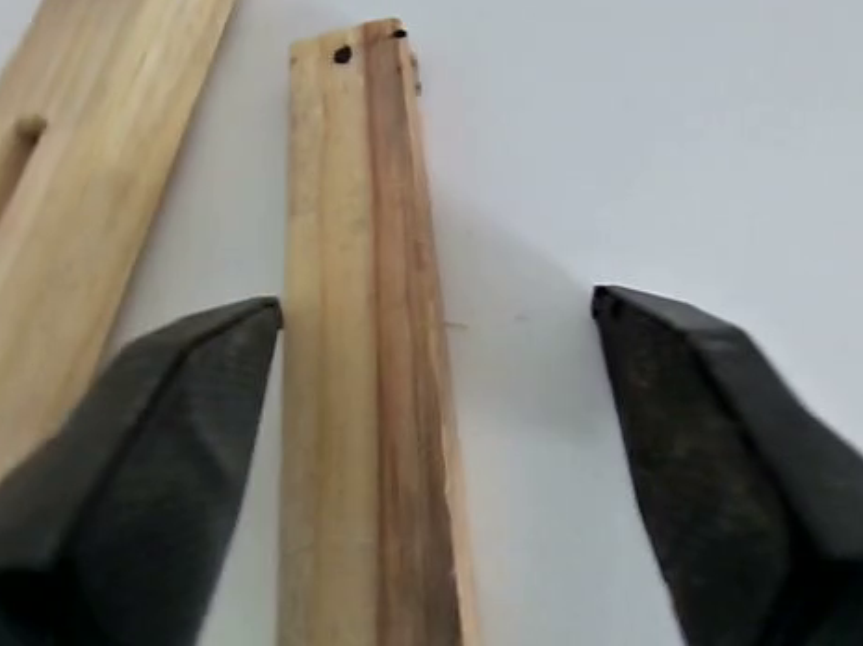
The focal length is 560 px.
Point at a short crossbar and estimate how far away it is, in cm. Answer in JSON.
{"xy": [366, 366], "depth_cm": 9.4}
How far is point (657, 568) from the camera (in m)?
0.08
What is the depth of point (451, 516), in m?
0.08
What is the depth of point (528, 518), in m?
0.09
